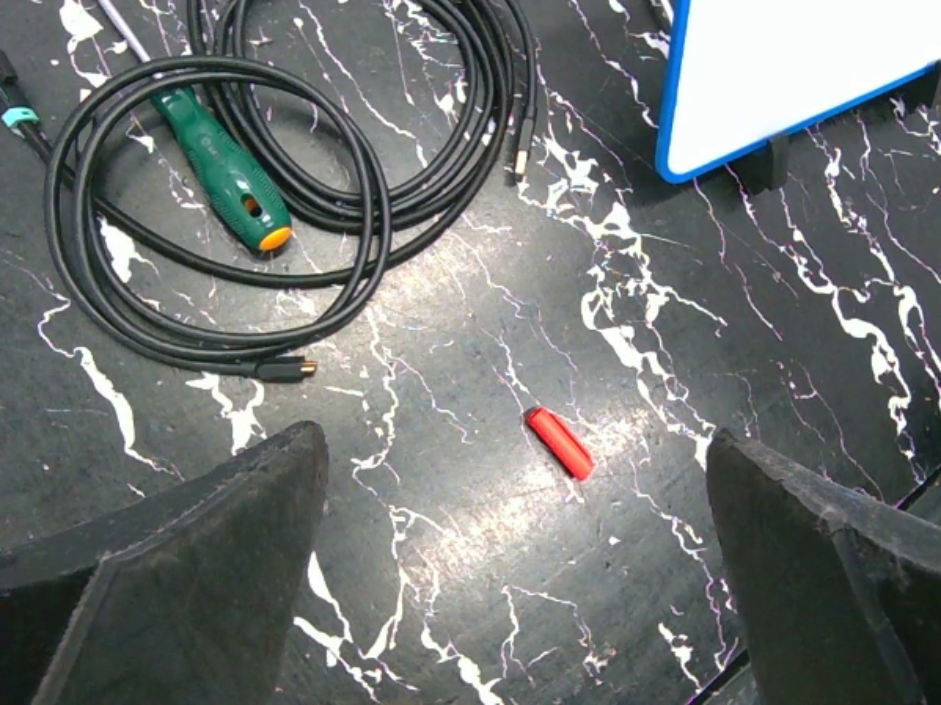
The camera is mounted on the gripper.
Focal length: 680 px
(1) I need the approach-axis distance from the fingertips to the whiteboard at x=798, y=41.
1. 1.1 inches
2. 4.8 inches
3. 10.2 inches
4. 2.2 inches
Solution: 3
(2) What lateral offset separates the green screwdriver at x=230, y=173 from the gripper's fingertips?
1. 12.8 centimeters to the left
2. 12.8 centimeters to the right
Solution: 1
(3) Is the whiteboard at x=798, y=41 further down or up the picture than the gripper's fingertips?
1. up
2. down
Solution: 1
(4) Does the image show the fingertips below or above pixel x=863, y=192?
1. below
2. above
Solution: 1
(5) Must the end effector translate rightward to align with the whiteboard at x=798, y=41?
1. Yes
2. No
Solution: 1
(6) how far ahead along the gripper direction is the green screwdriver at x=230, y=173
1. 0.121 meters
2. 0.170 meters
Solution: 2
